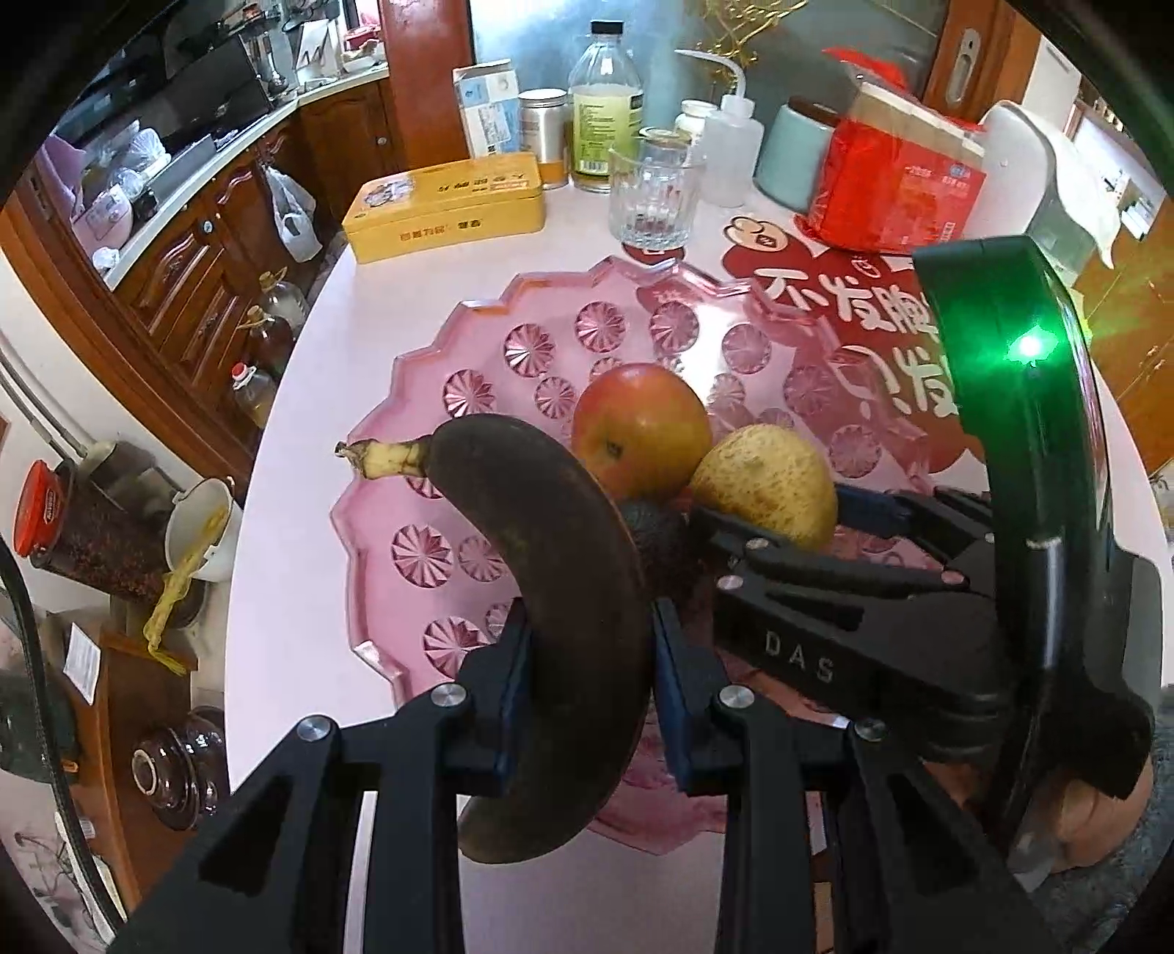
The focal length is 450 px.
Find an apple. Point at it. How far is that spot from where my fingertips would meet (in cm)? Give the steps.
Where the fingertips would meet: pixel (583, 615), depth ≈ 13.1 cm
Apple: pixel (642, 425), depth ≈ 19.1 cm
Forward = object depth - fingertip depth = 19.1 - 13.1 = 6.0 cm
Right of the fingertips ≈ 2.5 cm
Down from the fingertips ≈ -6.6 cm
Total distance = √(forward² + right² + down²) = √(6.0² + 2.5² + (-6.6)²) = 9.3 cm
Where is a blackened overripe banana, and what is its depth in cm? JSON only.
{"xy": [569, 551], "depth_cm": 11.0}
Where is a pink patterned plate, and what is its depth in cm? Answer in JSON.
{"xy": [430, 591], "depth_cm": 17.7}
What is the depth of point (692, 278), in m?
0.231
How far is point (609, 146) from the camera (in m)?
0.340
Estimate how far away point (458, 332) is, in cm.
21.4
